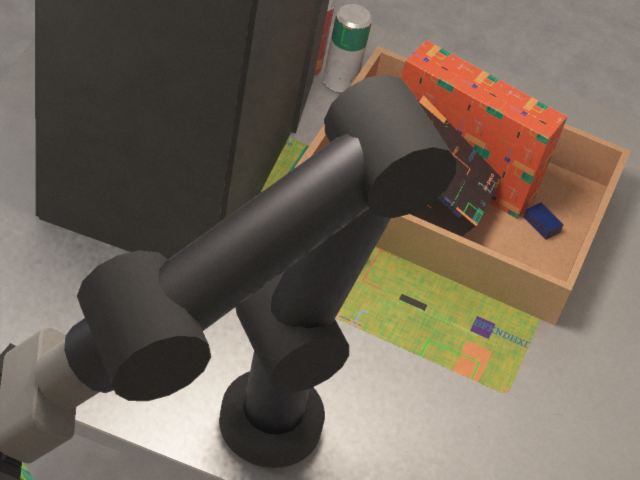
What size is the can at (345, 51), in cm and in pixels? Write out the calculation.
Real size: about 13.7 cm
Edges: (337, 91), (356, 5)
Size in the image = sqrt((356 - 337)^2 + (91 - 5)^2) = 88 px
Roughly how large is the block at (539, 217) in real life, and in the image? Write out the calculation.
Real size: about 5.2 cm
Edges: (530, 208), (556, 234)
Size in the image = sqrt((556 - 530)^2 + (234 - 208)^2) = 37 px
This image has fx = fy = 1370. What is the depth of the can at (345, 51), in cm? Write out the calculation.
Distance from the camera = focal length * real size / size in the image = 1370 * 13.7 / 88 = 213.3 cm
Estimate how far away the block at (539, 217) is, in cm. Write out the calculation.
Distance from the camera = focal length * real size / size in the image = 1370 * 5.2 / 37 = 192.5 cm
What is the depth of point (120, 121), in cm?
162.7
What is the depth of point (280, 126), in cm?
187.1
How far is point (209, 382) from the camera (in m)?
1.68
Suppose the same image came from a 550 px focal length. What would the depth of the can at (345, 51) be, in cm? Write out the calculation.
Distance from the camera = focal length * real size / size in the image = 550 * 13.7 / 88 = 85.6 cm
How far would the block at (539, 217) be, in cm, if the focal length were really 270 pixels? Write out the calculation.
Distance from the camera = focal length * real size / size in the image = 270 * 5.2 / 37 = 37.9 cm
